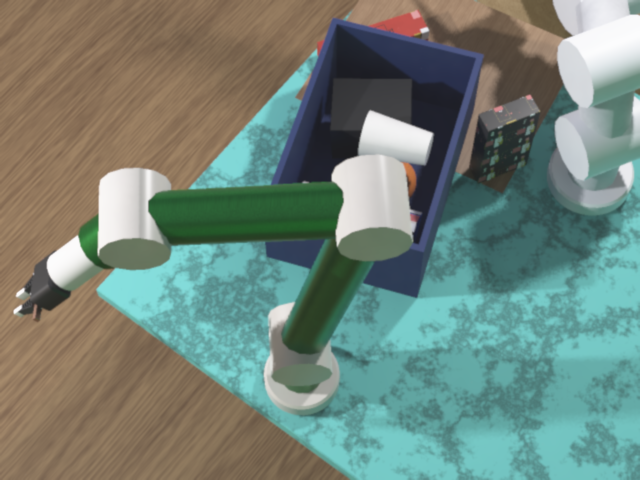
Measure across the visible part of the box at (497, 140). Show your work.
Actual size: about 11.4 cm
Endpoints: (472, 151), (536, 126)
Size in the image = sqrt((536 - 472)^2 + (151 - 126)^2) = 69 px
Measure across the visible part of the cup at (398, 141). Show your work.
Actual size: about 11.1 cm
Endpoints: (362, 132), (429, 149)
Size in the image = sqrt((429 - 362)^2 + (149 - 132)^2) = 69 px
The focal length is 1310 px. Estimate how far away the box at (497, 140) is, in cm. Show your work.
Depth = focal length * actual size / size in the image = 1310 * 11.4 / 69 = 216.4 cm
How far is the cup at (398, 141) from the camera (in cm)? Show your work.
Depth = focal length * actual size / size in the image = 1310 * 11.1 / 69 = 210.7 cm
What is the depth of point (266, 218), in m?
1.569
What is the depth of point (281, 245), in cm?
212.2
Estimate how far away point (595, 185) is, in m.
2.174
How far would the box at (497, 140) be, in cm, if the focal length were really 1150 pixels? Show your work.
Depth = focal length * actual size / size in the image = 1150 * 11.4 / 69 = 190.0 cm
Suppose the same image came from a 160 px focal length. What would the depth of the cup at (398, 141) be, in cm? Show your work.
Depth = focal length * actual size / size in the image = 160 * 11.1 / 69 = 25.7 cm
